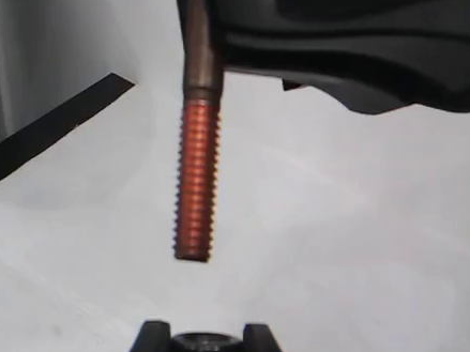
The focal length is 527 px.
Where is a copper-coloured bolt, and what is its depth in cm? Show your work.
Pixel: (197, 176)
Edges: (194, 260), (206, 5)
Size in pixels = √((206 − 194)² + (260 − 5)²) = 255 px
Real size ≈ 4.3 cm
Distance from the camera = focal length × real size ÷ size in pixels = 527 × 4.3 ÷ 255 = 8.9 cm
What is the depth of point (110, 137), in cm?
64.1
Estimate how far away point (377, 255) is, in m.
0.54
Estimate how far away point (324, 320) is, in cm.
46.0
